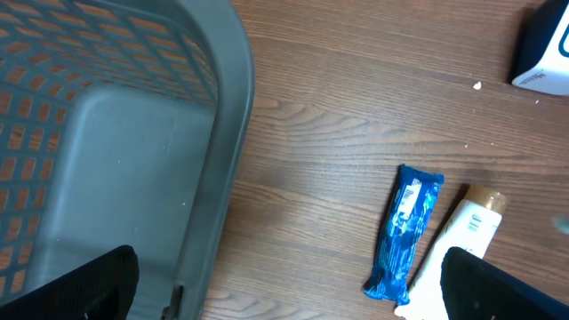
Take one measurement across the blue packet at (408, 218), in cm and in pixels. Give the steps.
Physical size ≈ 18.0 cm
Edge pixels: (385, 299), (422, 171)
Size in pixels = √((422 − 385)² + (299 − 171)²) = 133 px
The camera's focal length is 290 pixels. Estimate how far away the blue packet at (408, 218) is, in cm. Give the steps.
Depth = focal length × physical size ÷ size in pixels = 290 × 18.0 ÷ 133 = 39.2 cm
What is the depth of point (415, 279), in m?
0.408
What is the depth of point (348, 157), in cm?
41.5
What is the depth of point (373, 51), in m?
0.416
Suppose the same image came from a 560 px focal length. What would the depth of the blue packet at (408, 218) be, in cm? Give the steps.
Depth = focal length × physical size ÷ size in pixels = 560 × 18.0 ÷ 133 = 75.8 cm
